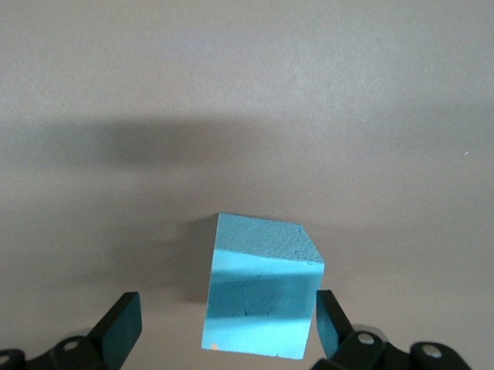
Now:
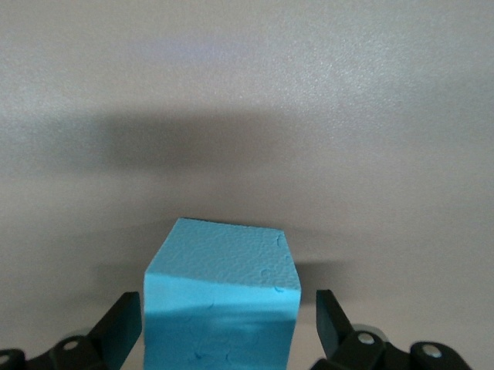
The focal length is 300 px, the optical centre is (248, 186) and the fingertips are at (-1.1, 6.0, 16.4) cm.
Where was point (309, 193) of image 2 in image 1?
[320, 192]
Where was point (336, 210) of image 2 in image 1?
[343, 206]
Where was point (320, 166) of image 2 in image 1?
[329, 168]
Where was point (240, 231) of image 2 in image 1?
[269, 224]
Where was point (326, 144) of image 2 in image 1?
[330, 147]
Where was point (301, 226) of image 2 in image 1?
[314, 219]
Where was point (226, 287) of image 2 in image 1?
[272, 261]
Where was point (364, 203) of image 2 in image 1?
[367, 201]
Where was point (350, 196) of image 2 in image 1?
[354, 194]
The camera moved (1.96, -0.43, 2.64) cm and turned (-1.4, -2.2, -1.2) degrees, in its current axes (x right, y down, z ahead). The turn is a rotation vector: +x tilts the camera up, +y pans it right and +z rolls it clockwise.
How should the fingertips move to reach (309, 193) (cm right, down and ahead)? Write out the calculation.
Match in image 1: (320, 192)
Lens distortion: small
Corrected for the turn = (320, 192) rotated by (1.4, 2.2, 1.2) degrees = (332, 186)
Parallax in x = 332 - 309 = 23 px
Pixels from centre = 332 - 248 = 84 px
Depth = (focal length * move right - pixels from centre * move ahead) / parallax = (300 * 1.96 - 84 * 2.64) / 23 = (588 - 221.76) / 23 = 366.24 / 23 = 15.9 cm
Right of the camera = (x - centre x) * depth / focal length = (309 - 248) * 15.9 / 300 = 3.2 cm
Down from the camera = (y - centre y) * depth / focal length = (193 - 186) * 15.9 / 300 = 0.4 cm
From the fingertips = (right, down, depth) - fingertips = (3.2, 0.4, 15.9) - (-1.1, 6.0, 16.4) = (4.3, -5.6, -0.5) cm
Would closing now pinch that exact spot? no
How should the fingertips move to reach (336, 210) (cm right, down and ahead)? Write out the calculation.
Match in image 1: (343, 206)
Lens distortion: small
Corrected for the turn = (343, 206) rotated by (1.4, 2.2, 1.2) degrees = (355, 201)
Parallax in x = 355 - 336 = 19 px
Pixels from centre = 355 - 248 = 107 px
Depth = (focal length * move right - pixels from centre * move ahead) / parallax = (300 * 1.96 - 107 * 2.64) / 19 = (588 - 282.48) / 19 = 305.52 / 19 = 16.1 cm
Right of the camera = (x - centre x) * depth / focal length = (336 - 248) * 16.1 / 300 = 4.7 cm
Down from the camera = (y - centre y) * depth / focal length = (210 - 186) * 16.1 / 300 = 1.3 cm
From the fingertips = (right, down, depth) - fingertips = (4.7, 1.3, 16.1) - (-1.1, 6.0, 16.4) = (5.8, -4.7, -0.3) cm
Would closing now pinch that exact spot? no
